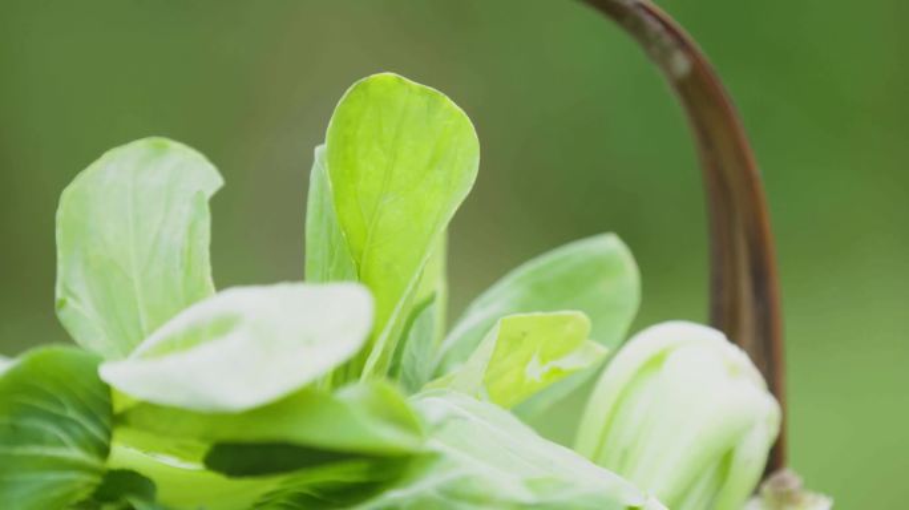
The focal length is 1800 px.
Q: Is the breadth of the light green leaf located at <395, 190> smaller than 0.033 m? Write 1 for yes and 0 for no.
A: 0
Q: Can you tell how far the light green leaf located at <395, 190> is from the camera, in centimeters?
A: It's about 64.3 cm away.
